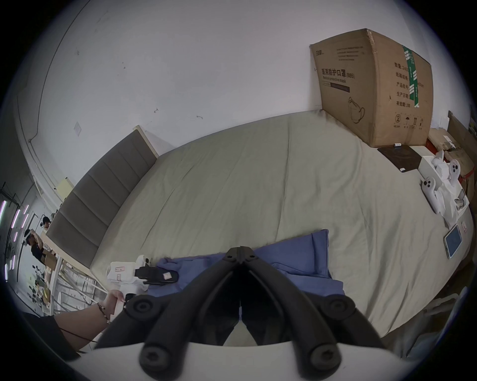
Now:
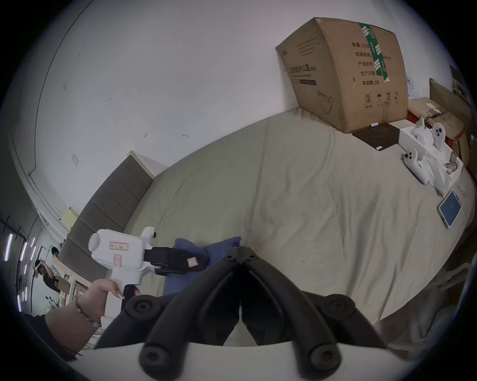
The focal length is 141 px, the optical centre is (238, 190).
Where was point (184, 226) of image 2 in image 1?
[193, 217]
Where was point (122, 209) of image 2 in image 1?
[120, 187]
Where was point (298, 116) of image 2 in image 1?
[323, 118]
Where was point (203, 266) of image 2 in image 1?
hidden
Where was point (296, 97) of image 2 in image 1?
[321, 99]
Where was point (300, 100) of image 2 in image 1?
[325, 102]
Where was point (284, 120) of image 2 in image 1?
[308, 120]
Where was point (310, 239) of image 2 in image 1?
[340, 251]
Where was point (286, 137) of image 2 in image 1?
[312, 138]
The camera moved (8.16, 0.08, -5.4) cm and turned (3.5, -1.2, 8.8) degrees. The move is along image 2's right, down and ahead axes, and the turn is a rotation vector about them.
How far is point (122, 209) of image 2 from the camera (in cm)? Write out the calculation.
Match in image 1: (120, 187)
Lens distortion: too large to triangulate
Estimated depth ≈ 86.2 cm
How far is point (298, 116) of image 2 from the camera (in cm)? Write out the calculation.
Match in image 1: (323, 118)
Lens distortion: too large to triangulate
Estimated depth ≈ 75.4 cm
